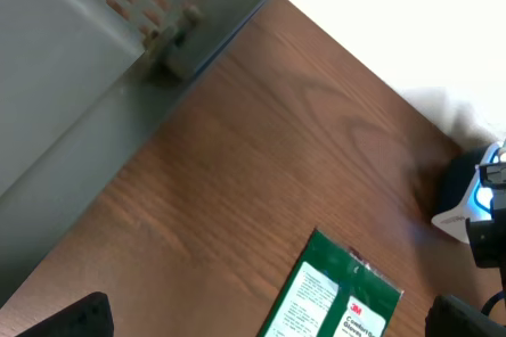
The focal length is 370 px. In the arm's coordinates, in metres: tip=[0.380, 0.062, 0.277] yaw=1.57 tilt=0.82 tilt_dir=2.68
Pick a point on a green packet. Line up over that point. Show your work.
Green packet: pixel (326, 323)
Going straight down, the gripper lands at: (134, 287)
Error right in the image: about 0.202 m
Error up in the image: about -0.036 m
Image right, in the arm's axes = (cos(yaw), sin(yaw)) = (cos(1.57), sin(1.57)) = (0.001, 1.000)
Image up, in the arm's axes = (-sin(yaw), cos(yaw)) = (-1.000, 0.001)
Move = error right * image right + error up * image up = 0.202 * (0.001, 1.000) + (-0.036) * (-1.000, 0.001) = (0.036, 0.202) m
Goal = tip + move = (0.380, 0.062) + (0.036, 0.202) = (0.416, 0.264) m
Distance to move = sqrt(0.036^2 + 0.202^2) = 0.205 m
Lined up to begin with (within 0.02 m)? 0.205 >= 0.02, so no
